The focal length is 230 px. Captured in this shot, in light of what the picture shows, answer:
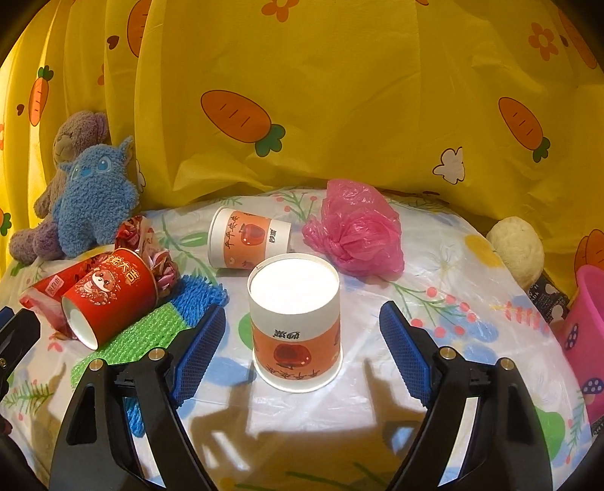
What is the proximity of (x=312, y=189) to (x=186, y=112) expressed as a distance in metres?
0.26

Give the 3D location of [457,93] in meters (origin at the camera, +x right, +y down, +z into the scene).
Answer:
(0.232, -0.227, 0.229)

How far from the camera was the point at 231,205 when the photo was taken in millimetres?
368

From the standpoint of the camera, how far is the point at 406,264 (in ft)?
0.83

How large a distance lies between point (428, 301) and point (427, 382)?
0.17 metres

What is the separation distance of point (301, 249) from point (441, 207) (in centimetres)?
27.0

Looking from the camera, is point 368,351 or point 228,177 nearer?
point 368,351

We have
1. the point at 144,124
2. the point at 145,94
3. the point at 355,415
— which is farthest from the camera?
the point at 144,124

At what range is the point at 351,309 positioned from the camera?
212 millimetres

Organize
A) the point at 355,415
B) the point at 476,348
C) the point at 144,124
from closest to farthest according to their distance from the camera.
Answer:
the point at 355,415 → the point at 476,348 → the point at 144,124

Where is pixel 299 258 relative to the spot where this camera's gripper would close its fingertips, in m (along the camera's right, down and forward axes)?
(-0.002, -0.030, 0.019)

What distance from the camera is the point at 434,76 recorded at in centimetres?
20.1

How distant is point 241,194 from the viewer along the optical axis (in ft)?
1.33

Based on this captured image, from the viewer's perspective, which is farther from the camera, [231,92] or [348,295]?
[231,92]

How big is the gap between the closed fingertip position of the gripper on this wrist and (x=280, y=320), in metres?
0.02

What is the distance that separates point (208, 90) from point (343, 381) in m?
0.44

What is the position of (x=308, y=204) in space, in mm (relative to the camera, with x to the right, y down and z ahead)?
(14, -66, 357)

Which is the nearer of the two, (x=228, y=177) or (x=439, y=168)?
(x=439, y=168)

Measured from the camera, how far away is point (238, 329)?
0.638 ft

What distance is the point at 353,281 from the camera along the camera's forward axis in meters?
0.24

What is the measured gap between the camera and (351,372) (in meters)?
0.16

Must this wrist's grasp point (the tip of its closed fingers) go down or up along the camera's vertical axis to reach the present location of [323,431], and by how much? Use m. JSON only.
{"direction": "down", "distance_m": 0.085}

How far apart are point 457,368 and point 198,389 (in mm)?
169

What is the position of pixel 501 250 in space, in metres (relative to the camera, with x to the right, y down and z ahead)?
(0.342, 0.006, 0.287)

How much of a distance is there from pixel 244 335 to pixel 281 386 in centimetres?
6.0

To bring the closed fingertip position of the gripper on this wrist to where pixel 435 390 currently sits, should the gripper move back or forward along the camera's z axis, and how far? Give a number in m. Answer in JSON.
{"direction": "back", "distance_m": 0.072}

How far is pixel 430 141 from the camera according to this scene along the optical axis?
0.860 feet
